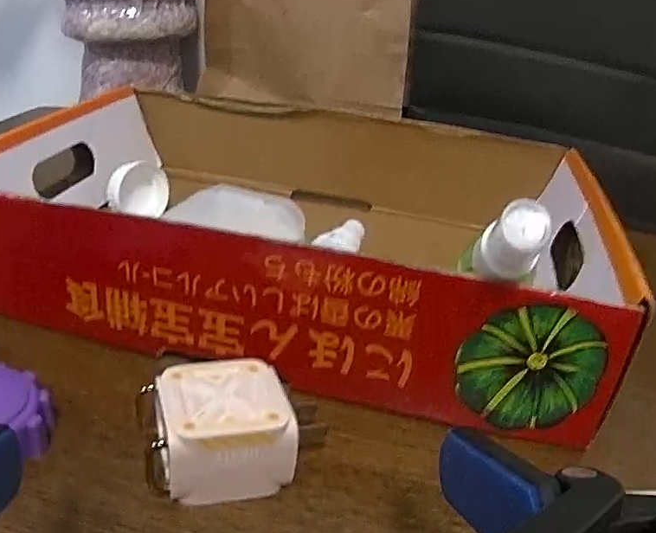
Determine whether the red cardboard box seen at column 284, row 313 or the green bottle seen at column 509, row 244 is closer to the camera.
Of the green bottle seen at column 509, row 244 and the red cardboard box seen at column 284, row 313, the one nearer the lens is the green bottle.
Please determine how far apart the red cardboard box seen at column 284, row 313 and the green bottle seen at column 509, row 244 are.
In the real scene, the red cardboard box seen at column 284, row 313 and the green bottle seen at column 509, row 244 are separated by 9.3 cm, point to point.
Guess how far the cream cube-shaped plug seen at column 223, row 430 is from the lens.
Along the camera's viewing axis, the cream cube-shaped plug seen at column 223, row 430 is 19.9 cm out.
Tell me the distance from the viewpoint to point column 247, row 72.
The camera sees point column 247, row 72 at a depth of 59.6 cm.
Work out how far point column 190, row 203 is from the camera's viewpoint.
The camera is separated from point column 190, row 203 by 34.5 cm.
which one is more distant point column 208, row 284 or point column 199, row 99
Of the two, point column 208, row 284 and point column 199, row 99, the farther is point column 199, row 99.
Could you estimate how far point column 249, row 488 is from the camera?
The estimated depth of point column 249, row 488 from the camera is 21.1 cm.
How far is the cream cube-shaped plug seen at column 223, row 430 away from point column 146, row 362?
Going straight from the cream cube-shaped plug seen at column 223, row 430 to point column 146, row 362 covers 9.2 cm.
